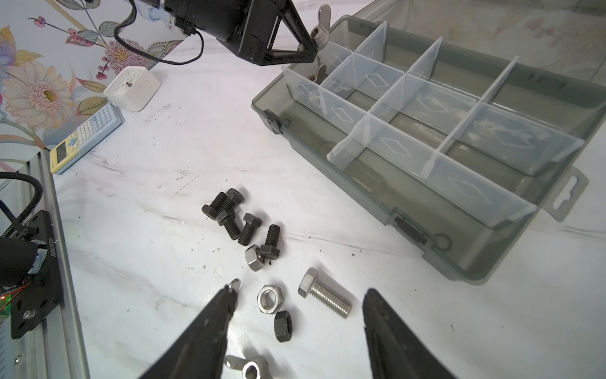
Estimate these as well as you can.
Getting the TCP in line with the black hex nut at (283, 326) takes 1.0 cm to the left and 11.3 cm down.
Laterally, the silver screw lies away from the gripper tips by 2.9 cm to the right.
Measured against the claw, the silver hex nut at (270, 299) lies left.
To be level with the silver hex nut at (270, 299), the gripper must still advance 8.5 cm.
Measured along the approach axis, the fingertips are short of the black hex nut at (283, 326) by 5.5 cm.
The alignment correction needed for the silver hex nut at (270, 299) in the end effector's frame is 2.5 cm to the left and 12.1 cm down.
